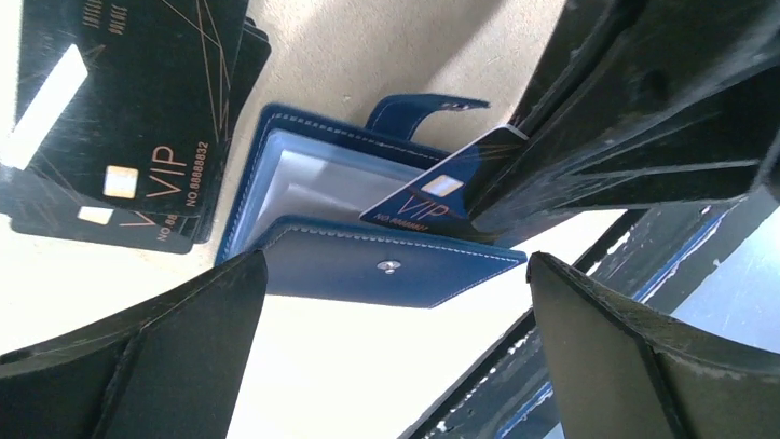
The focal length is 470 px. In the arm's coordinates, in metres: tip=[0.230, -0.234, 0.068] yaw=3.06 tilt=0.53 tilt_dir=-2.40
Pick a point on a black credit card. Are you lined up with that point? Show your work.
Black credit card: at (135, 8)
Spot straight below the gripper: (384, 242)
Gap right in the picture ~ -0.063 m
Gap up in the picture ~ 0.073 m
Picture right, in the arm's axes = (cos(yaw), sin(yaw)) = (cos(3.06), sin(3.06)) = (-0.997, 0.082)
Picture up, in the arm's axes = (-sin(yaw), cos(yaw)) = (-0.082, -0.997)
Move = gap right * picture right + gap up * picture up = -0.063 * (-0.997, 0.082) + 0.073 * (-0.082, -0.997) = (0.057, -0.078) m
Goal = tip + move = (0.230, -0.234) + (0.057, -0.078) = (0.287, -0.312) m
Length of the move = sqrt(0.057**2 + (-0.078)**2) = 0.097 m
Lined up (within 0.02 m)? 0.097 >= 0.02, so no
